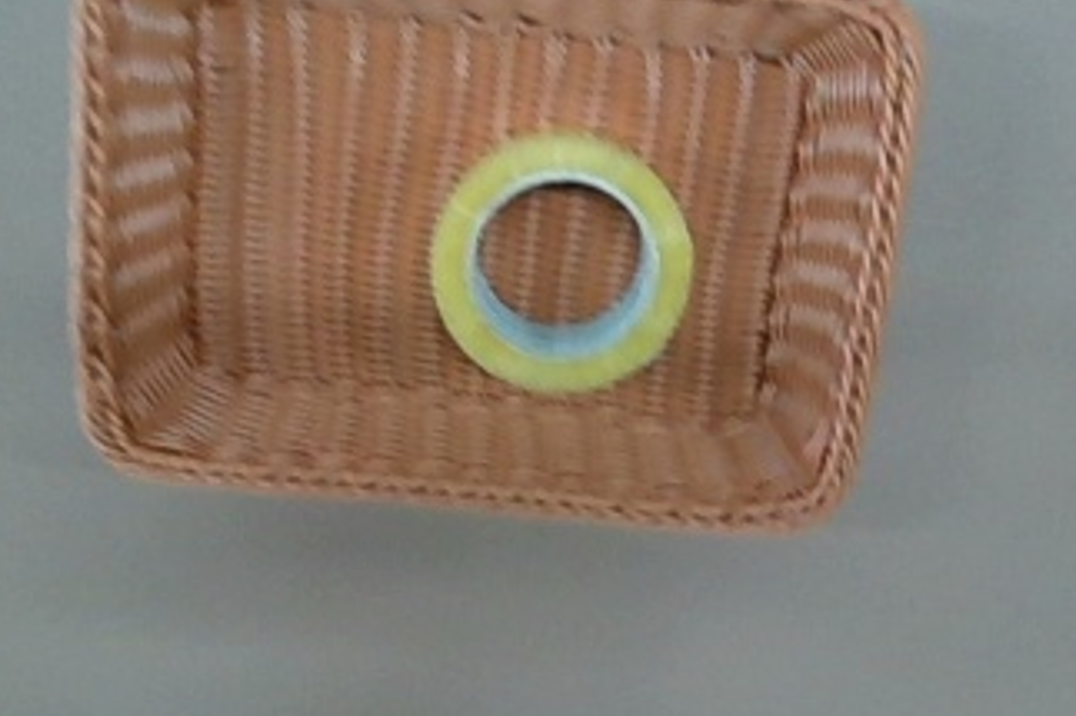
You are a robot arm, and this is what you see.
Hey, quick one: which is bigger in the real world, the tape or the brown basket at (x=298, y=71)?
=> the brown basket
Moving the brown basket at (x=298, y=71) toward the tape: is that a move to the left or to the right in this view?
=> right
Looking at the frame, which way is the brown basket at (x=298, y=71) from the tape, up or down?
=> up
